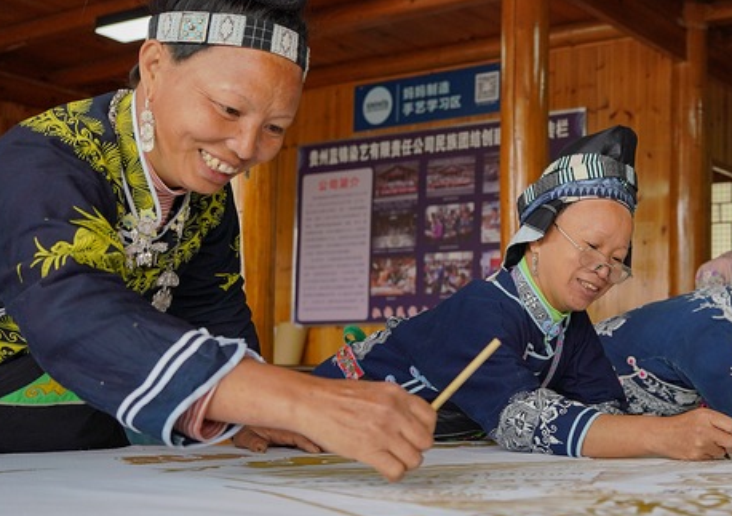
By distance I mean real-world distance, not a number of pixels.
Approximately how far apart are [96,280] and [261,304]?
8.37 ft

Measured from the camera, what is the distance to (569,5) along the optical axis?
6952 mm

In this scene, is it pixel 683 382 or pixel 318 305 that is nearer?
pixel 683 382

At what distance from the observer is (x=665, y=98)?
7053 mm

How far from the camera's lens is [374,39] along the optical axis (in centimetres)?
801

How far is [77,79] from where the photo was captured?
927cm

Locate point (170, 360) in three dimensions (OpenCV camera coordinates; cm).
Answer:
(-23, 12, 125)

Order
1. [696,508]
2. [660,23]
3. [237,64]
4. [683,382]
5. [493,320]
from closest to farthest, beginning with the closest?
1. [696,508]
2. [237,64]
3. [493,320]
4. [683,382]
5. [660,23]

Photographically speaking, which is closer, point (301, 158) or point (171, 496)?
point (171, 496)

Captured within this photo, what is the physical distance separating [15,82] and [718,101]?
221 inches

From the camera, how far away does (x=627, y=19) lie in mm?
6385

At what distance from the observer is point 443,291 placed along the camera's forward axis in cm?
789

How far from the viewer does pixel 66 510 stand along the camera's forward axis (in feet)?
3.40

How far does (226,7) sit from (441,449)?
0.98 m

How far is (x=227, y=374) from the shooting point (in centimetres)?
125

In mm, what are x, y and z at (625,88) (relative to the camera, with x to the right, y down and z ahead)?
(1769, -1151, 7278)

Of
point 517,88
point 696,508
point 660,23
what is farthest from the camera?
point 660,23

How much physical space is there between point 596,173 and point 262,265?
5.60 ft

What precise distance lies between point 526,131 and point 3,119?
18.0 ft

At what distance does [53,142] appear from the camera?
5.25ft

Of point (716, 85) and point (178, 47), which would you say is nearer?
point (178, 47)

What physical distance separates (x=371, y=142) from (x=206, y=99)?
685 cm

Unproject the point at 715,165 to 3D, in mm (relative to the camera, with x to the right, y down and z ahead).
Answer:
(2435, -645, 7409)
